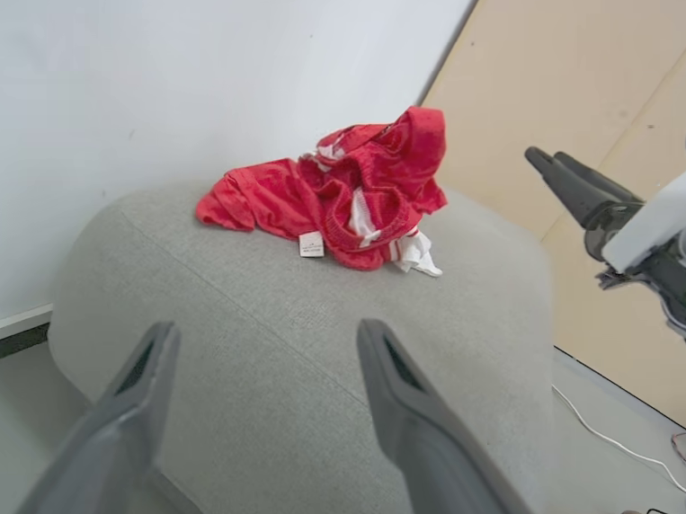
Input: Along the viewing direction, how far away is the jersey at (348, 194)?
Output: 493 mm
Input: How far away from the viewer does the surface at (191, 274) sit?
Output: 417 mm
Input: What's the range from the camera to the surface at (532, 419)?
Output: 446 mm
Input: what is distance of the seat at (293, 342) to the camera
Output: 395 mm
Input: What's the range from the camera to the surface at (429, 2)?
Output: 1272 mm
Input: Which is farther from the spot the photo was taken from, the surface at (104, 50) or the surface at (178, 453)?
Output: the surface at (104, 50)
